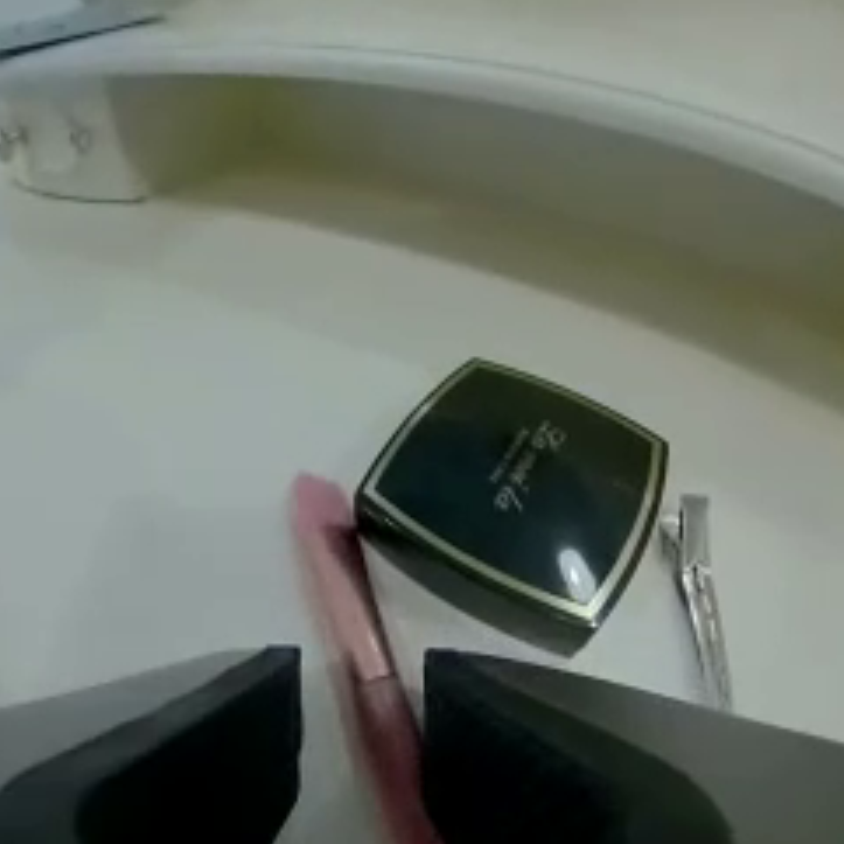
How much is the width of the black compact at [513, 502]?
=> 0.067 metres
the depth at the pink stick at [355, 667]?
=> 0.112 metres
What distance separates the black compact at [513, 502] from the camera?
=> 0.122 metres
